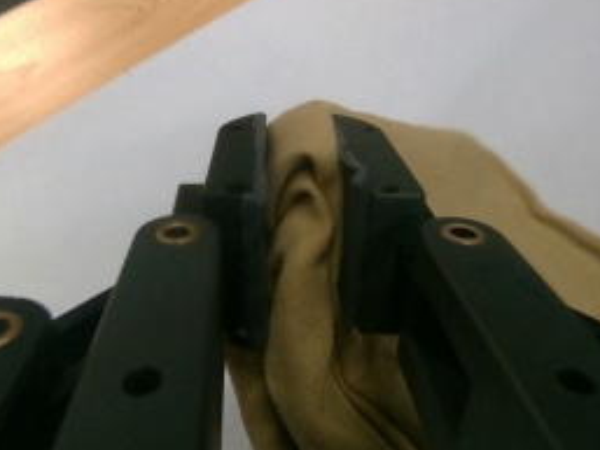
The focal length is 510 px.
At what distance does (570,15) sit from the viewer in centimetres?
30.9

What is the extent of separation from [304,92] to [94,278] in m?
0.138

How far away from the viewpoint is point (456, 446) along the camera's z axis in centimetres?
7.0

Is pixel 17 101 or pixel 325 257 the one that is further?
pixel 17 101

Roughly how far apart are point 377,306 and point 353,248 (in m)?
0.011

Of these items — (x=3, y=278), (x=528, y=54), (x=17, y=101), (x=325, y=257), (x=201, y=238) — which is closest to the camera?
(x=201, y=238)

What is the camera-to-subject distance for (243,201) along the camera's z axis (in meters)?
0.083

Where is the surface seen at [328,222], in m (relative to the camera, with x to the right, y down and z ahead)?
(0.005, 0.000, 0.097)

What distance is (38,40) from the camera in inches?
10.89

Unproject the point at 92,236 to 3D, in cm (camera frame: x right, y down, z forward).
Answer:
(-9.0, 0.5, 21.3)

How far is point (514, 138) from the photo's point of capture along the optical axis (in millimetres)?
261

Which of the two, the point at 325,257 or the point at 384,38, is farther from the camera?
the point at 384,38

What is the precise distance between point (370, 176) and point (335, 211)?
1.1 centimetres

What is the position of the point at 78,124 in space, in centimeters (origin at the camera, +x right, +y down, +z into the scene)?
(-11.0, -5.0, 24.1)

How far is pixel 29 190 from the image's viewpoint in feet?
0.726

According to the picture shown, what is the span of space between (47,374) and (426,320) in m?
0.055

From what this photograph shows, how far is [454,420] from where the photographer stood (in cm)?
7.3

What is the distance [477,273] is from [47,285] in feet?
0.598

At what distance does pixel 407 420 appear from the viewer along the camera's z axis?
0.317 feet

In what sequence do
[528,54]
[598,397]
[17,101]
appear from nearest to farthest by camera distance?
[598,397] → [17,101] → [528,54]

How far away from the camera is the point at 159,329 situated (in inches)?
2.36

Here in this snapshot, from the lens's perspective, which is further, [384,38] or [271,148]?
[384,38]

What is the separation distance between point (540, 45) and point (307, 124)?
24.5cm
